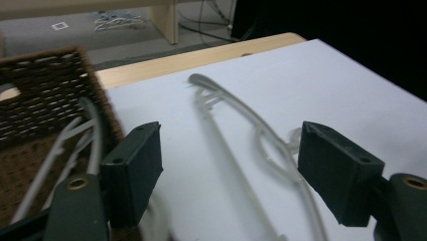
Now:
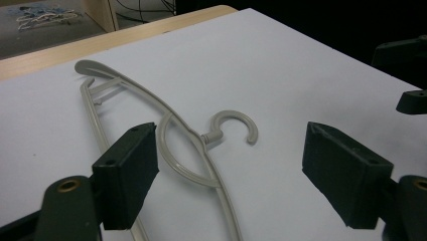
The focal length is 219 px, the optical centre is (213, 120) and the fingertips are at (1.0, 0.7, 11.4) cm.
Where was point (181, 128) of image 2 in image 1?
[270, 135]
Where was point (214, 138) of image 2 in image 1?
[295, 146]
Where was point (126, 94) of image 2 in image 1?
[223, 104]
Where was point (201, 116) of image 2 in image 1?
[283, 129]
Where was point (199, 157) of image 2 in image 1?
[284, 159]
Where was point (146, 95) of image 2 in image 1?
[241, 107]
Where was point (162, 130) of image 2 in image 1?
[258, 135]
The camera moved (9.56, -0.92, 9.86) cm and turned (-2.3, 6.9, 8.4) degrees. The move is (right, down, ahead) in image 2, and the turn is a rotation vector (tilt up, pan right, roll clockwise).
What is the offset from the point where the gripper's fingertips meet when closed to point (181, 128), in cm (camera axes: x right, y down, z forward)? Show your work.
Match in image 1: (270, 135)
Lens distortion: small
With the camera's turn undone = (270, 135) rotated by (2.3, -6.9, -8.4) degrees = (243, 120)
Disparity in x = 243 - 181 = 62 px
Pixels from centre = 243 - 213 = 30 px
Depth = (focal length * move right - pixels from centre * move ahead) / disparity = (219 * 9.56 - 30 * 9.86) / 62 = (2093.64 - 295.8) / 62 = 1797.84 / 62 = 29.0 cm
Right of the camera = (x - centre x) * depth / focal length = (181 - 213) * 29.0 / 219 = -4.2 cm
Down from the camera = (y - centre y) * depth / focal length = (128 - 120) * 29.0 / 219 = 1.1 cm
From the fingertips = (right, down, depth) - fingertips = (-4.2, 1.1, 29.0) - (1.0, 0.7, 11.4) = (-5.2, 0.4, 17.6) cm
Would closing now pinch that exact spot? no
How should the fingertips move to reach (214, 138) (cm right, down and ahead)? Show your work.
Match in image 1: (295, 146)
Lens distortion: small
With the camera's turn undone = (295, 146) rotated by (2.3, -6.9, -8.4) degrees = (268, 126)
Disparity in x = 268 - 214 = 54 px
Pixels from centre = 268 - 213 = 55 px
Depth = (focal length * move right - pixels from centre * move ahead) / disparity = (219 * 9.56 - 55 * 9.86) / 54 = (2093.64 - 542.3) / 54 = 1551.34 / 54 = 28.7 cm
Right of the camera = (x - centre x) * depth / focal length = (214 - 213) * 28.7 / 219 = 0.1 cm
Down from the camera = (y - centre y) * depth / focal length = (138 - 120) * 28.7 / 219 = 2.4 cm
From the fingertips = (right, down, depth) - fingertips = (0.1, 2.4, 28.7) - (1.0, 0.7, 11.4) = (-0.9, 1.7, 17.3) cm
Would closing now pinch that exact spot? no
